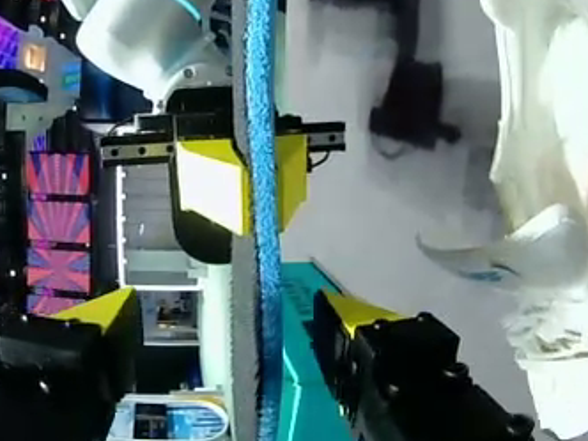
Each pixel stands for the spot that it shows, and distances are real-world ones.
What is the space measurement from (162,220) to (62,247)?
2.087 meters

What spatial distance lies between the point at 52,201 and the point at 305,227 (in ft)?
22.766

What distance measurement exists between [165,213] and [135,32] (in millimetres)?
7161

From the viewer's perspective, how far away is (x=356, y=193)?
1.848 feet

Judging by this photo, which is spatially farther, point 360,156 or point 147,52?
point 360,156

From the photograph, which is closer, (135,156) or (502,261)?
(502,261)

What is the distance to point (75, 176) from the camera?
6083mm

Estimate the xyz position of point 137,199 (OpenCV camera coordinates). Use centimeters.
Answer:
(-298.5, -35.0, 674.7)

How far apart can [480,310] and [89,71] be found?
6.713 metres

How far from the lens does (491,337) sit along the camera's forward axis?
0.992ft

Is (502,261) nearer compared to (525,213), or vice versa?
(502,261)

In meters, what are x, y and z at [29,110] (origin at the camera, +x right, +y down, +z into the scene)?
(-4.926, -1.895, 5.515)

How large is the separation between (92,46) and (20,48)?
7397 mm

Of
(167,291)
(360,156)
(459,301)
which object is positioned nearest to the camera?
(459,301)

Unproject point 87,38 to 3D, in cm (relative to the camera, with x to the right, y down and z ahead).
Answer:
(-19.2, -16.7, 28.2)

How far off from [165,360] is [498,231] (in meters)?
8.223

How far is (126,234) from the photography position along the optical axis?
6.808m

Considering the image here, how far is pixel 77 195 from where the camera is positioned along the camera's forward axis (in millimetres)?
6167

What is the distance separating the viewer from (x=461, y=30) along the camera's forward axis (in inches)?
12.37

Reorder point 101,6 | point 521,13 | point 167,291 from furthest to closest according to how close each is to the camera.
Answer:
point 167,291, point 101,6, point 521,13

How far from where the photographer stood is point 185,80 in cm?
27.2

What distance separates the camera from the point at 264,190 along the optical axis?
0.091 m

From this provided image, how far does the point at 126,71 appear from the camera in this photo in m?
0.304
